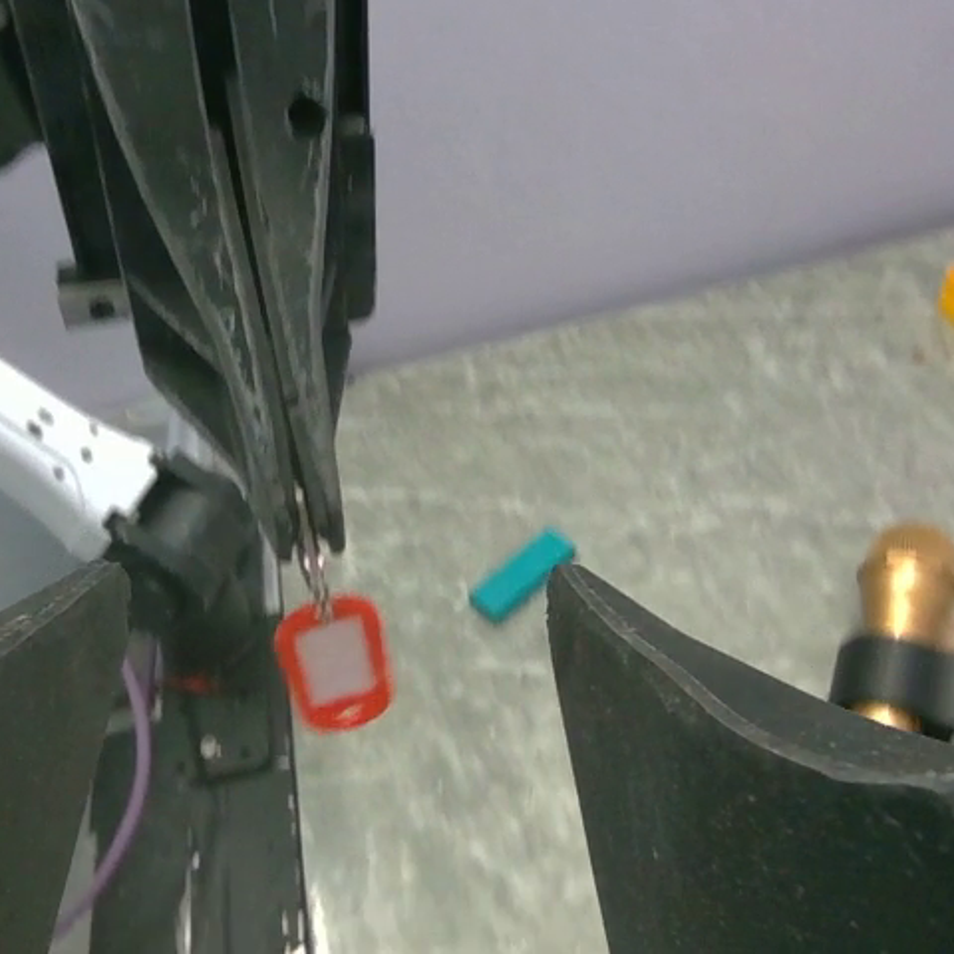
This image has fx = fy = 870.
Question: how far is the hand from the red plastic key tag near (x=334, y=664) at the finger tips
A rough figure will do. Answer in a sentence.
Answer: From the fingertips, the distance to the red plastic key tag near (x=334, y=664) comes to 3cm.

